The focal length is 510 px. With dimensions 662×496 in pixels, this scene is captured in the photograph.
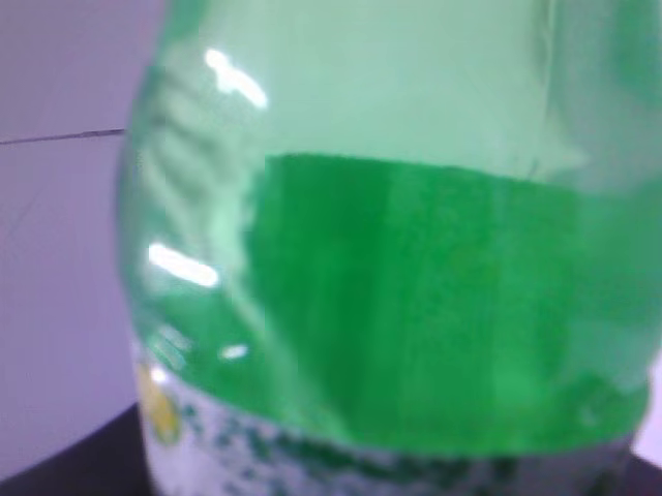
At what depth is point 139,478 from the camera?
0.063 meters

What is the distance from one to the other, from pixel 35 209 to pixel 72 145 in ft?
0.200

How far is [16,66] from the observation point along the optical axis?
40.3 cm

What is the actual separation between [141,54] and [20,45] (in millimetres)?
89

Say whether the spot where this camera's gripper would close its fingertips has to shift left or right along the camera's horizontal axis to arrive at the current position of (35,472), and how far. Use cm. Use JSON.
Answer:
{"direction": "left", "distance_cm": 4.0}

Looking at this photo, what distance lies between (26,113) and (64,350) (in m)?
0.200

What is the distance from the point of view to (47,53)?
40.5 cm

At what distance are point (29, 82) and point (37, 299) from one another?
177mm

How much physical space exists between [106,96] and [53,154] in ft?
0.207

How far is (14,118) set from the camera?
409 millimetres

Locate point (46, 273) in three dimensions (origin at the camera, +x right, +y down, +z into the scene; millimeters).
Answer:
(-241, 33, 429)

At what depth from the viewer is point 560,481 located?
0.066 m

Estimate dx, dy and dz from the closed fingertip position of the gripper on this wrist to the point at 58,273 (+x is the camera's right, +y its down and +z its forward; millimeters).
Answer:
(-234, 1, 311)

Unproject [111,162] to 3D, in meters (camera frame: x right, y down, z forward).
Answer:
(-0.185, -0.059, 0.425)

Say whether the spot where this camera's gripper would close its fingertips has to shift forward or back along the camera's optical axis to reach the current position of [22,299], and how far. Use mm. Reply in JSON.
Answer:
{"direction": "forward", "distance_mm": 308}

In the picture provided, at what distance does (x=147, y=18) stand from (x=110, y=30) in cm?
3.1

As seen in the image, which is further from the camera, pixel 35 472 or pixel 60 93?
pixel 60 93

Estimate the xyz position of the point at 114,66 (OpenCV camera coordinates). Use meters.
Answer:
(-0.179, -0.136, 0.418)

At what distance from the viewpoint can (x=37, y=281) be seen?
0.428m

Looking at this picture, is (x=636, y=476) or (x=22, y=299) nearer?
(x=636, y=476)

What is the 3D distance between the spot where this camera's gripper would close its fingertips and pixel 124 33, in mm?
392

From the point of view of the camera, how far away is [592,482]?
6.5 centimetres

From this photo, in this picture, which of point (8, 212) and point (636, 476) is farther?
point (8, 212)

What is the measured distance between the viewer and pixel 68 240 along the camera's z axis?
0.428m

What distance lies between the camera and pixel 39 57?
40.5 centimetres
